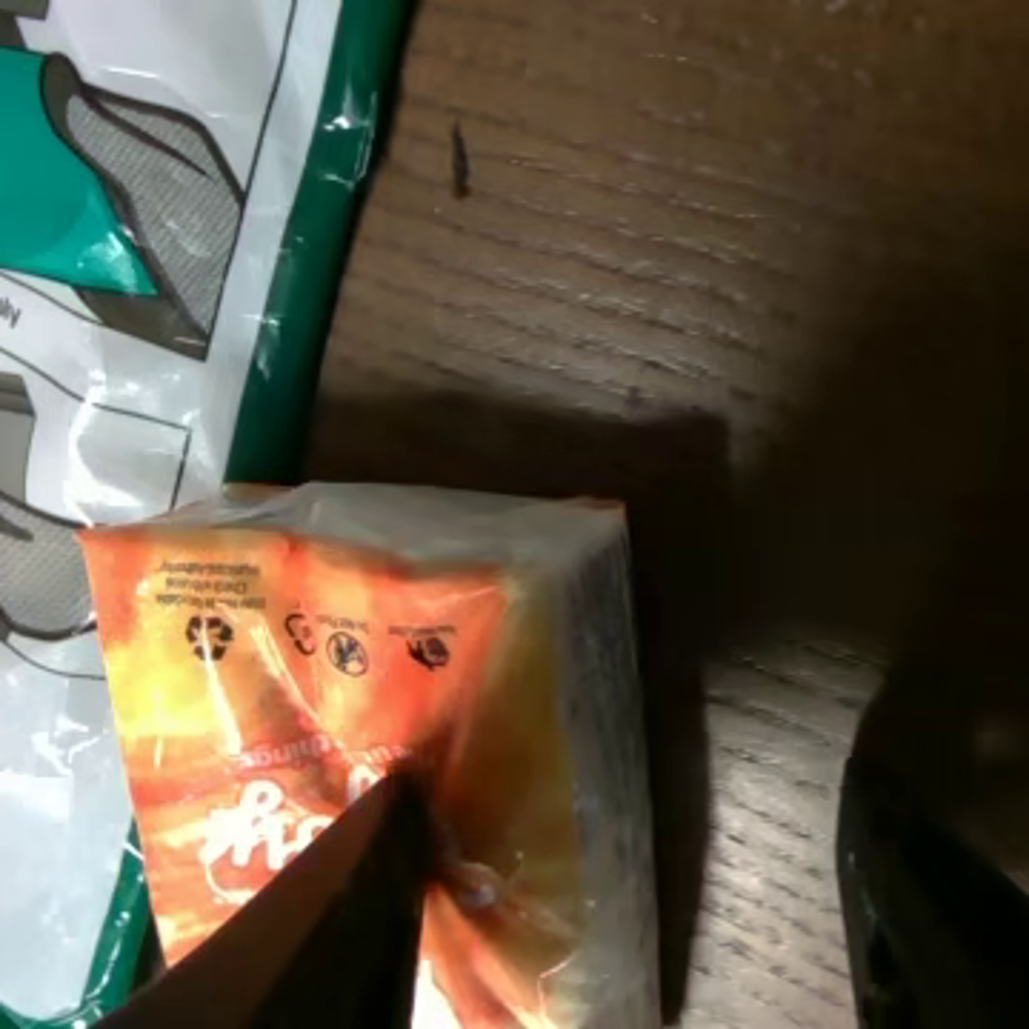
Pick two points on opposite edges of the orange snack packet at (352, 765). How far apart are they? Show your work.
Real size: about 5.1 cm
Endpoints: (132, 786), (639, 740)
Apparent size = sqrt((639 - 132)^2 + (786 - 740)^2) = 509 px
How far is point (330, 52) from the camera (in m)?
0.088
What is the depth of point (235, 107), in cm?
9.0
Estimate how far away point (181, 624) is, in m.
0.086
